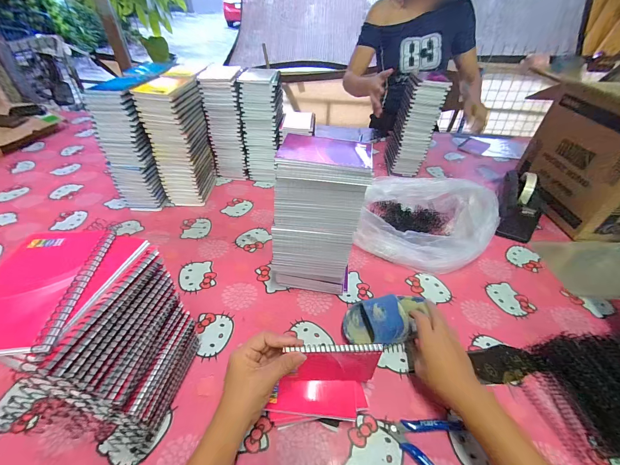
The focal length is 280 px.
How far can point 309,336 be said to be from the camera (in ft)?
1.59

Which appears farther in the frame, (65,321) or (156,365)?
(156,365)

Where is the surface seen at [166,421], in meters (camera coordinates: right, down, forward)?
(-0.199, 0.262, 0.384)

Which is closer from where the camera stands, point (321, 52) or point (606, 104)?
point (606, 104)

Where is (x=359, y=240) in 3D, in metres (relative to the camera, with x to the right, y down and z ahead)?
(0.110, 0.018, 0.620)

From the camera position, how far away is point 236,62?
163.5 cm

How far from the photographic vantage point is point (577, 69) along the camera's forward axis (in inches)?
63.06

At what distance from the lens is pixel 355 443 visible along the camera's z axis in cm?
37.0

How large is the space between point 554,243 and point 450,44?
0.91 metres

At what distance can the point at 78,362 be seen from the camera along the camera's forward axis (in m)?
0.23

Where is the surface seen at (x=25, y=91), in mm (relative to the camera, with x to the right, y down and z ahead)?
(-1428, -709, 1390)

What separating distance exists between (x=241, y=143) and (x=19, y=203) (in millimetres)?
622

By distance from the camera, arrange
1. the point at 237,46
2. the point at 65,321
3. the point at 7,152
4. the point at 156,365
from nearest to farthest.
the point at 65,321
the point at 156,365
the point at 7,152
the point at 237,46

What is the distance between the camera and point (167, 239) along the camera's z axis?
65.7 cm

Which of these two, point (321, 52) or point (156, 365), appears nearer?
point (156, 365)

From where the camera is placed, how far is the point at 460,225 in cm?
67.9

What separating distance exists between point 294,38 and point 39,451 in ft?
6.09

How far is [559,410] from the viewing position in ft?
1.32

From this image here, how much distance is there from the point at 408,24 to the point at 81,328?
4.774ft

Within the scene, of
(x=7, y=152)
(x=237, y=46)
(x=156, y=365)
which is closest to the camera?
(x=156, y=365)

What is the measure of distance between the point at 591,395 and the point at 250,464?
498 mm

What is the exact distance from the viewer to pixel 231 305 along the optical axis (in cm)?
53.0

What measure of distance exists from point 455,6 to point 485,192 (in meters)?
0.92
